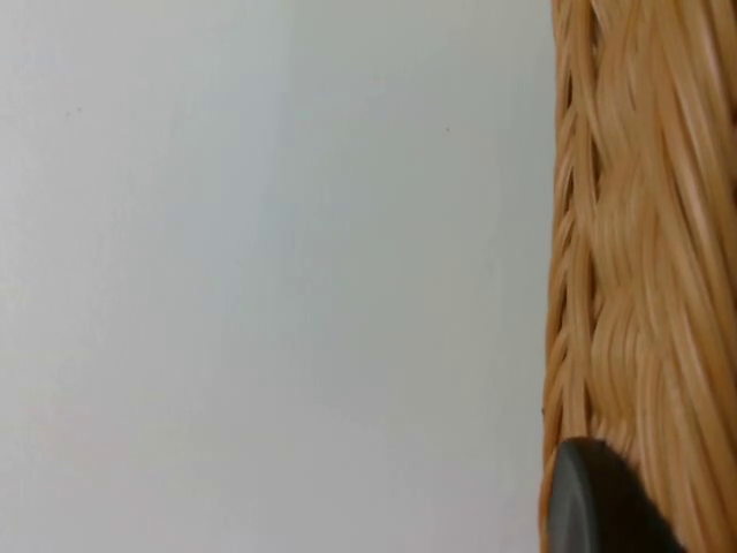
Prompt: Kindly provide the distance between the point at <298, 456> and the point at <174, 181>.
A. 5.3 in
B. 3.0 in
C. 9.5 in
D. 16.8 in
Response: B. 3.0 in

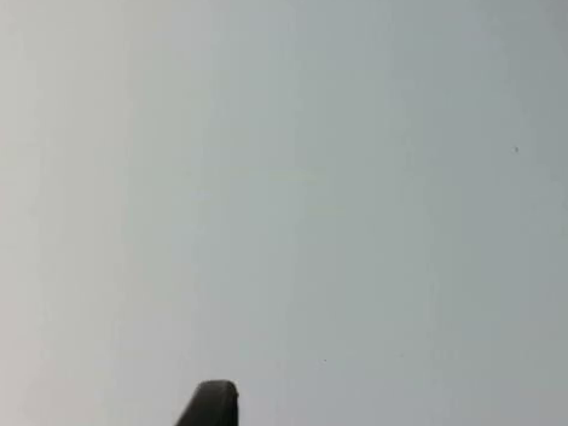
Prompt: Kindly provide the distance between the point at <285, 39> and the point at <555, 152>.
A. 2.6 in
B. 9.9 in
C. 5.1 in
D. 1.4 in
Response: B. 9.9 in

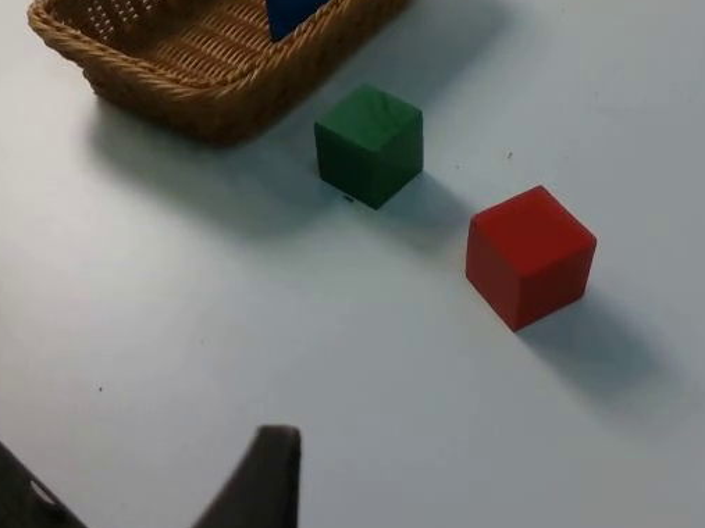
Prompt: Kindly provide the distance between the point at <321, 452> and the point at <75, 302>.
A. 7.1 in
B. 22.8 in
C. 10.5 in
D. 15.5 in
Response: A. 7.1 in

